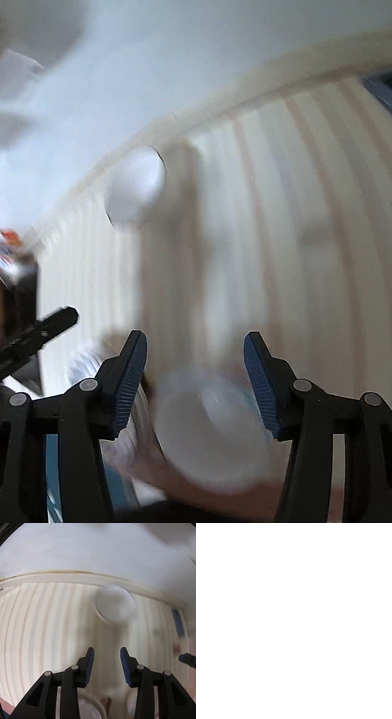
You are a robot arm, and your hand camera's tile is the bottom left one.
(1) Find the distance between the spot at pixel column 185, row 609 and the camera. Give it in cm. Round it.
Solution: 37
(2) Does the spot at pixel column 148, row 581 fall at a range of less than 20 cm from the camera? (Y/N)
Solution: N.
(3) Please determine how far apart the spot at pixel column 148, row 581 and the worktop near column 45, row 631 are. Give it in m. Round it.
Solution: 0.37
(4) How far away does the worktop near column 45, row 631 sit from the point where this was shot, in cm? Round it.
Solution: 23
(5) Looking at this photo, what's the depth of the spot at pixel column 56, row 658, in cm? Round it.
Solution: 21
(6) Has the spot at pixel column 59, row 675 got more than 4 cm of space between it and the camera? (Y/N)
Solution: Y.
